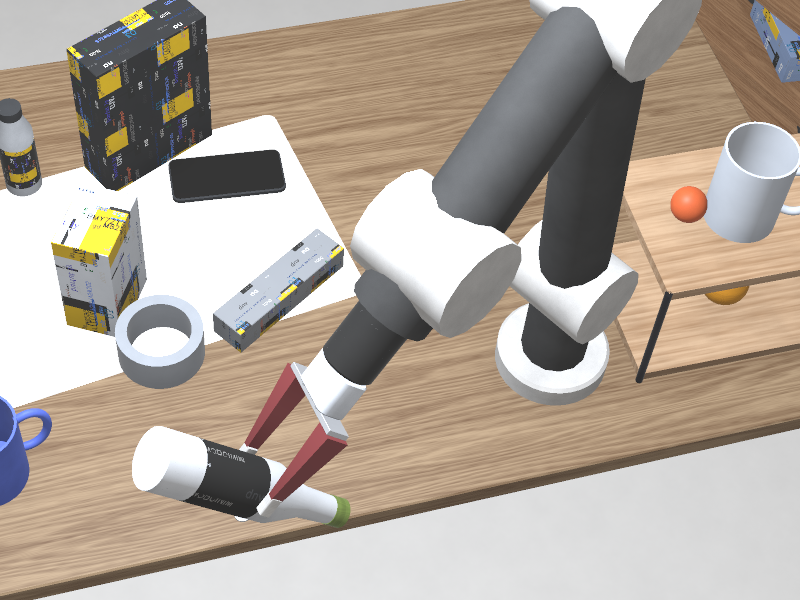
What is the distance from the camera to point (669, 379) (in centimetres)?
186.4

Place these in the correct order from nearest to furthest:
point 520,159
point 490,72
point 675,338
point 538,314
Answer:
point 520,159 → point 538,314 → point 675,338 → point 490,72

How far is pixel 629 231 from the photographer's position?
1.998 metres

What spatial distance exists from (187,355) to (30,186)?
356 mm

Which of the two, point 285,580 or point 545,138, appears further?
point 285,580

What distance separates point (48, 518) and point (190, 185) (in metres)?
0.500

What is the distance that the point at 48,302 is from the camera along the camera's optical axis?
1872 mm

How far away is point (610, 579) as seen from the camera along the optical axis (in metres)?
2.523

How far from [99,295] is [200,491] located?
47.3 centimetres

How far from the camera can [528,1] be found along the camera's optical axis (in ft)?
7.366

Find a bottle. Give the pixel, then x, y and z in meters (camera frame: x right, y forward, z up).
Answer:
(18, 150), at (-0.475, 1.899, 0.186)

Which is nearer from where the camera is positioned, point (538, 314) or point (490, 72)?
point (538, 314)

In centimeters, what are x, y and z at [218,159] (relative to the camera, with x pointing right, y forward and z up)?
(-24.0, 201.5, 18.6)

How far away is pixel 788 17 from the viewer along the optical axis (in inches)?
101.72

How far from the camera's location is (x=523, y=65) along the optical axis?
4.359ft

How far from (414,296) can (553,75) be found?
22.5cm

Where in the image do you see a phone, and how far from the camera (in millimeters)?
[226,176], 1999 millimeters

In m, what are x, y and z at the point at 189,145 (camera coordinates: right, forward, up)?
(-0.280, 2.029, 0.206)

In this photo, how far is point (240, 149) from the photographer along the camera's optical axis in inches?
80.27
